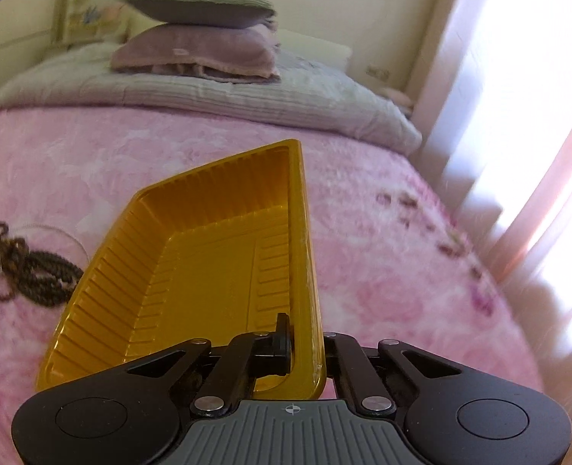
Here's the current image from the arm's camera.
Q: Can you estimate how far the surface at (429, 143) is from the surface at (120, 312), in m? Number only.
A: 1.670
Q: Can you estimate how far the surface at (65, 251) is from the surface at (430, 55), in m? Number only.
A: 2.069
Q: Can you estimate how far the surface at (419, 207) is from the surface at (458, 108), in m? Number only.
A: 1.108
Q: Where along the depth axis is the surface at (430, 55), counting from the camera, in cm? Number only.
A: 143.7
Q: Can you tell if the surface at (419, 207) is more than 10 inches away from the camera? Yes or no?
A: Yes.
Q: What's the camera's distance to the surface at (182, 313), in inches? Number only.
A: 7.7
